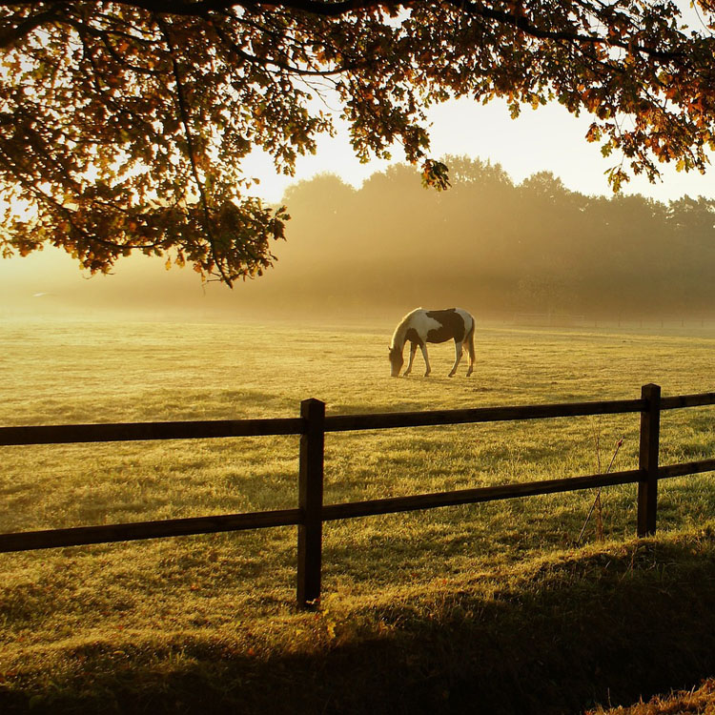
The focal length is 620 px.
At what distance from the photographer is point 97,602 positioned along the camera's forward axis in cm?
479

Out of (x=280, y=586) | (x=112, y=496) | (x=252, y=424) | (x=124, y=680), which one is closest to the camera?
(x=124, y=680)

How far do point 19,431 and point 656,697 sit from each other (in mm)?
3754

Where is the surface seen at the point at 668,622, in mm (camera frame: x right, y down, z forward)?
(2077, 1765, 4129)

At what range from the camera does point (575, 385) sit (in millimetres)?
16859

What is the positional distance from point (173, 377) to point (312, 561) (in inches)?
615

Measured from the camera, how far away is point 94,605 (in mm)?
4719

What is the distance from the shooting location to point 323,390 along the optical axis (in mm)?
16062

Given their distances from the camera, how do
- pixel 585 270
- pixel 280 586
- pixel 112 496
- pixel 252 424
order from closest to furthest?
pixel 252 424 → pixel 280 586 → pixel 112 496 → pixel 585 270

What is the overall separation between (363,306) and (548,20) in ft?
231

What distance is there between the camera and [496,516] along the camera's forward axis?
6.70m

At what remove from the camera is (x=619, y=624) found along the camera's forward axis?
4.05 m

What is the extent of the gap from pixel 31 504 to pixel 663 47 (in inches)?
331

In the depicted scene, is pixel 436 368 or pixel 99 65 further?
pixel 436 368

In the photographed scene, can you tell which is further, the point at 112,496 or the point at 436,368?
the point at 436,368

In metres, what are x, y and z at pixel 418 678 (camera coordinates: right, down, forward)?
(0.35, 1.81, 3.49)

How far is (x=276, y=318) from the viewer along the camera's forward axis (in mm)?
66312

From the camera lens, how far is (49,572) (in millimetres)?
5371

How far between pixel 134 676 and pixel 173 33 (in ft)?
16.4

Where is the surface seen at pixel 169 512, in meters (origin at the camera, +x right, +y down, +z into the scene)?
(-2.10, 1.73, 6.89)

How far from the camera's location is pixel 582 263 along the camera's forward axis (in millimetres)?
78188

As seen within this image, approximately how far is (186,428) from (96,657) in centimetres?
132

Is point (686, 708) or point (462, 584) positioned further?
point (462, 584)
